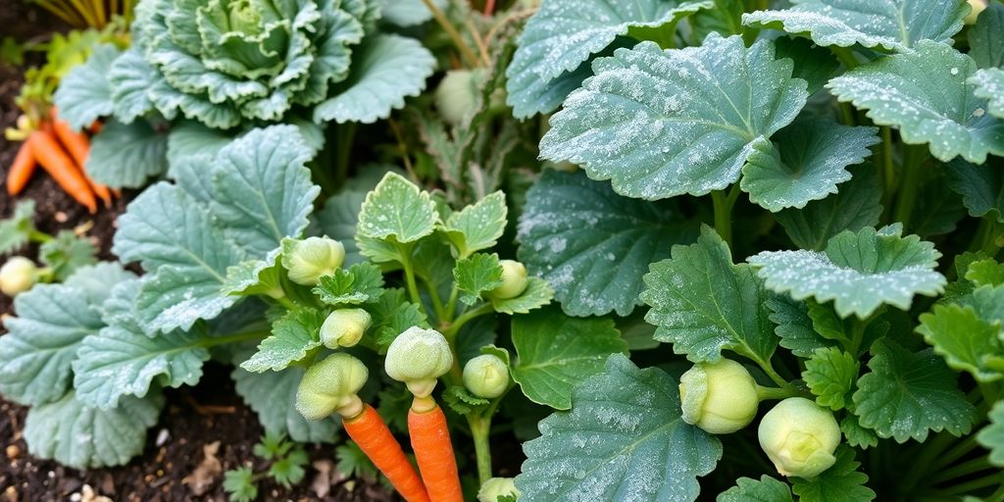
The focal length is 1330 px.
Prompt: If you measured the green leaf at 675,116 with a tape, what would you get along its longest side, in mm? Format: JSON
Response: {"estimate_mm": 213}

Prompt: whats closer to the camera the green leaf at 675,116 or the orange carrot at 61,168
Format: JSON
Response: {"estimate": "green leaf"}

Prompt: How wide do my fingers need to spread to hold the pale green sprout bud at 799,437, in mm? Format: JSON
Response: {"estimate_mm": 59}

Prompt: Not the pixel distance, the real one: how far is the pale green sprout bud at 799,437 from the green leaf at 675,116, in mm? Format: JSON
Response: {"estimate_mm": 268}

